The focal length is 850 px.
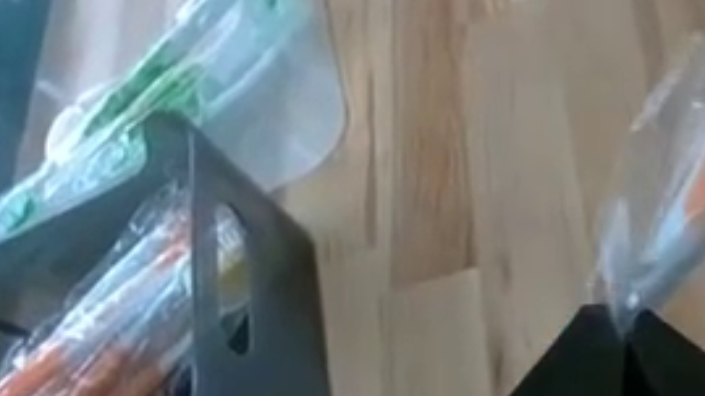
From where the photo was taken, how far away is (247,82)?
0.41 metres

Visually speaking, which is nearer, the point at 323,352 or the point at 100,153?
the point at 323,352

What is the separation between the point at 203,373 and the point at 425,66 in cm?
17.9

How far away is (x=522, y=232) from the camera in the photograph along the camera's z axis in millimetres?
319

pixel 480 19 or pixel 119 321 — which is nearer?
pixel 119 321

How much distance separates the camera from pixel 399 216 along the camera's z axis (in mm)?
357

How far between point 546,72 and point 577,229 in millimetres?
76

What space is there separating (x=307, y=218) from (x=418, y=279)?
69 mm

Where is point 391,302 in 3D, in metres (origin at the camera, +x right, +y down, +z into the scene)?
(0.016, 0.041, 0.340)

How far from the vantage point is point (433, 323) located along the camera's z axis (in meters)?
0.32

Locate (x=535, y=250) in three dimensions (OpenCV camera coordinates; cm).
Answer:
(6.9, 2.0, 31.2)

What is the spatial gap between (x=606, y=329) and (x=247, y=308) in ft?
0.72

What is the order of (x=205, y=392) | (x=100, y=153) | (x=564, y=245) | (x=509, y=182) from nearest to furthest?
1. (x=205, y=392)
2. (x=564, y=245)
3. (x=509, y=182)
4. (x=100, y=153)

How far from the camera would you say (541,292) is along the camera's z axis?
0.30 m

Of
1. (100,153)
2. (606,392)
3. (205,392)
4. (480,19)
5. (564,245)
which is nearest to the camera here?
(606,392)

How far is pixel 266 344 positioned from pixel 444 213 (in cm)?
8.8

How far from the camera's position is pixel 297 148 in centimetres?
40.0

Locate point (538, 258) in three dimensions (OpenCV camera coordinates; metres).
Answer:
(0.069, 0.022, 0.310)

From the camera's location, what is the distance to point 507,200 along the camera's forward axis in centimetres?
32.9

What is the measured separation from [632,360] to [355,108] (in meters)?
0.32

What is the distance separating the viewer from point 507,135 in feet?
1.13

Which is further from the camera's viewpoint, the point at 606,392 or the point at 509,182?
the point at 509,182

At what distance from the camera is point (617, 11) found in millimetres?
340
